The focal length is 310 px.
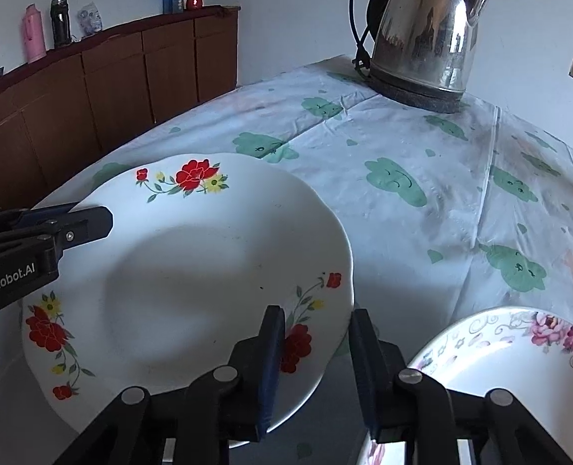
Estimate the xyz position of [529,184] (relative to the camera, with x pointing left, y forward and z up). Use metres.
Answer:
(-0.274, 0.266, 0.056)

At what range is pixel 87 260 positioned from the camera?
158mm

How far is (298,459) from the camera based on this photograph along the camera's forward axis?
104 millimetres

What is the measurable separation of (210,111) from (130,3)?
2.115 metres

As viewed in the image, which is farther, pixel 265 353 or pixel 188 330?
pixel 188 330

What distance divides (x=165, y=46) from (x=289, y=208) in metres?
1.926

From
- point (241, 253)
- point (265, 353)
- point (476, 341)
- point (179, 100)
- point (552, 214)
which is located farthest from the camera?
point (179, 100)

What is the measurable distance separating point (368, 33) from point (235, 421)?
566 mm

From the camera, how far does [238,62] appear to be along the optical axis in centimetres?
209.6

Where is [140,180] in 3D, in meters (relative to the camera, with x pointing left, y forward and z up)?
(0.097, 0.186, 0.034)

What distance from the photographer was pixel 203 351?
139 millimetres

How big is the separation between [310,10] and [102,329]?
2.013m

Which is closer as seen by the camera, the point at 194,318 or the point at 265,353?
the point at 265,353

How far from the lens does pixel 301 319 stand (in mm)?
129

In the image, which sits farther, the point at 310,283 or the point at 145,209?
the point at 145,209

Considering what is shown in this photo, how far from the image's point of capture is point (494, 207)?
0.231 meters

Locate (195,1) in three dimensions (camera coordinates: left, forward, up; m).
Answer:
(0.671, 1.627, 1.601)

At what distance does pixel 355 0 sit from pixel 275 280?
182.8 centimetres

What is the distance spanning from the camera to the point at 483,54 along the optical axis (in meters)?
1.121

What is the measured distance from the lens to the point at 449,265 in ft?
0.592

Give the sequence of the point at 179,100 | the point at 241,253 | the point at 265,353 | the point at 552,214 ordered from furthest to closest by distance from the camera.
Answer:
the point at 179,100 > the point at 552,214 > the point at 241,253 > the point at 265,353

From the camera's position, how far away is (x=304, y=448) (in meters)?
0.108

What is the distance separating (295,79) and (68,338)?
16.51 inches
